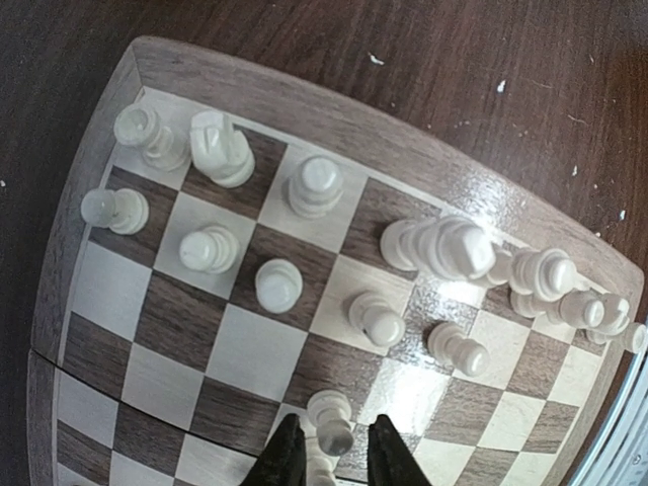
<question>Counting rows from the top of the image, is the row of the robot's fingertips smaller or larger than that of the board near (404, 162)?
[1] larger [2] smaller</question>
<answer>1</answer>
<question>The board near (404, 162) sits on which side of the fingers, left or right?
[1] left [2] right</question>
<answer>2</answer>
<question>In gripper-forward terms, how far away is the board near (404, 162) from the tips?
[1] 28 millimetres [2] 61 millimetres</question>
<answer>2</answer>
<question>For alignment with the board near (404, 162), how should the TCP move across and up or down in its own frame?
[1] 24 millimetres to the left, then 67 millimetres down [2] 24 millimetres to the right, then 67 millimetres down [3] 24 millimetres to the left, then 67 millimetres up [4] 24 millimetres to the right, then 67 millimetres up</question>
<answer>4</answer>
